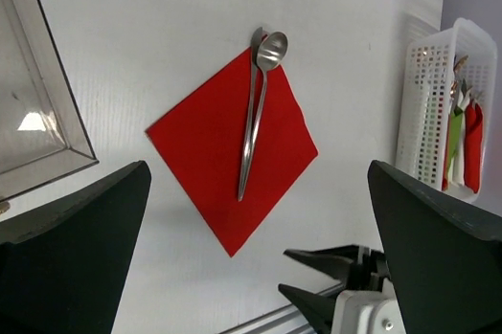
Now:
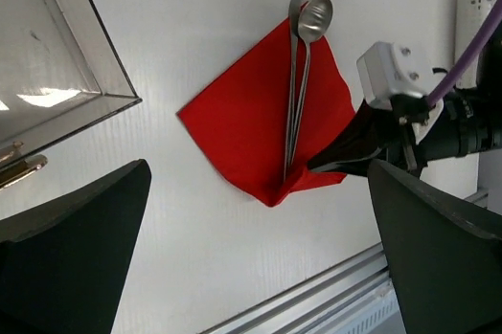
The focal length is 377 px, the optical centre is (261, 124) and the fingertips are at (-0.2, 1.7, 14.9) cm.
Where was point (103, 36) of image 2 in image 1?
[71, 102]
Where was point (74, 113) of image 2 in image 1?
[40, 164]
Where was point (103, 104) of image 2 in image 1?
[67, 158]
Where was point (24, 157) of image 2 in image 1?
out of view
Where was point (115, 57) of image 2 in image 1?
[79, 120]
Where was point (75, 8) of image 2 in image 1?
[52, 76]
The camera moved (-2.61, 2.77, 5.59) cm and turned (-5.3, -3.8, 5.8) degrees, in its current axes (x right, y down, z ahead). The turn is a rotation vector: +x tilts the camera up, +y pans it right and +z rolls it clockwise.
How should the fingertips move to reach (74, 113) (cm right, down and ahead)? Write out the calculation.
In image 1: (40, 164)
Lens distortion: small
With the camera's turn undone = (40, 164) rotated by (5.3, 3.8, -5.8) degrees = (77, 148)
Parallax in y = 148 - 113 = 35 px
Pixels from centre = 148 - 124 = 24 px
Depth = (focal length * move down - pixels from centre * move ahead) / parallax = (377 * 2.77 - 24 * 5.59) / 35 = (1044.29 - 134.16) / 35 = 910.13 / 35 = 26.0 cm
Right of the camera ≈ -13.1 cm
Down from the camera ≈ -0.8 cm
From the fingertips = (right, down, depth) - fingertips = (-13.1, -0.8, 26.0) - (-0.2, 1.7, 14.9) = (-12.9, -2.5, 11.1) cm
Between the fingers? no
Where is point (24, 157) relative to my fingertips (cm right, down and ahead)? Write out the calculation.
In image 1: out of view, so can't triangulate
Depth ≈ 19.6 cm
Right of the camera ≈ -12.5 cm
Down from the camera ≈ 1.7 cm
From the fingertips = (right, down, depth) - fingertips = (-12.5, 1.7, 19.6) - (-0.2, 1.7, 14.9) = (-12.3, 0.0, 4.7) cm
Between the fingers? no
